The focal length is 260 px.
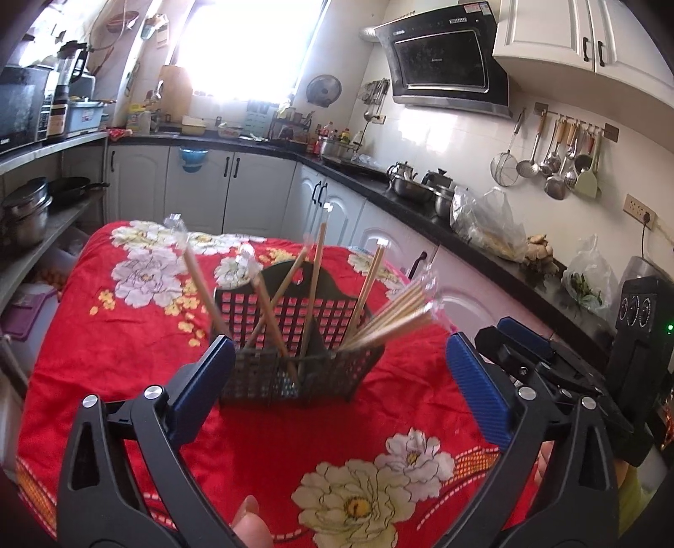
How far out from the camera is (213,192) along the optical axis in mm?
1422

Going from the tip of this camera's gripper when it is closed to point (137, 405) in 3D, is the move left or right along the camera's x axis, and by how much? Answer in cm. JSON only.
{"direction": "left", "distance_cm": 6.3}

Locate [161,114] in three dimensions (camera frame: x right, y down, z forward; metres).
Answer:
(-1.275, -1.130, 1.321)

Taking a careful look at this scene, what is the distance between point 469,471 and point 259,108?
2271 millimetres

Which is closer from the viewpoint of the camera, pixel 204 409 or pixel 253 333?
pixel 204 409

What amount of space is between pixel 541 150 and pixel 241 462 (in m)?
1.327

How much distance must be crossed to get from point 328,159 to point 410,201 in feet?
2.121

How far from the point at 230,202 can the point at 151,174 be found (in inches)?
22.13

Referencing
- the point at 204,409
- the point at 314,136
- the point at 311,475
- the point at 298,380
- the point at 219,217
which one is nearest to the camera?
the point at 204,409

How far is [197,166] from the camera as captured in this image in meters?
1.237

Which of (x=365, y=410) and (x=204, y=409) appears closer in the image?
(x=204, y=409)

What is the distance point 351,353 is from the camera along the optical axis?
256 millimetres

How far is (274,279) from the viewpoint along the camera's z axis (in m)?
0.266

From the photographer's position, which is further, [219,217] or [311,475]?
[219,217]

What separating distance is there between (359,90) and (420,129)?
92.0 centimetres

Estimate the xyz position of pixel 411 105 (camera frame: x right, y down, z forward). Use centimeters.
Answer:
(49.8, -108.9, 143.6)

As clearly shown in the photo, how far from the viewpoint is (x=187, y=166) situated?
121.0 cm

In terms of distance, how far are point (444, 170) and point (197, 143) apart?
1.367 m

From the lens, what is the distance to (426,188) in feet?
2.910

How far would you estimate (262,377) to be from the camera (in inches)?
9.53

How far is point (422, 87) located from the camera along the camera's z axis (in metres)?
1.206

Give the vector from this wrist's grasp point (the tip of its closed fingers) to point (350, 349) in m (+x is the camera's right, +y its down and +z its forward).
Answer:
(0.015, 0.047, 0.127)

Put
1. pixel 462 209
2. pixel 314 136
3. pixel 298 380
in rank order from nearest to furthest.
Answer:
pixel 298 380 < pixel 462 209 < pixel 314 136

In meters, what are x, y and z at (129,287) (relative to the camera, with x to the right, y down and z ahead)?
(-0.351, 0.031, 0.338)

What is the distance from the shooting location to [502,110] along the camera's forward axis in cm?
83.5

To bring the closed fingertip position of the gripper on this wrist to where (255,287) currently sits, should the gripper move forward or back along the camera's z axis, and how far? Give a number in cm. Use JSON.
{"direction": "forward", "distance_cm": 5.5}

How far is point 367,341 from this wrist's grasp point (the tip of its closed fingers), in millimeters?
139
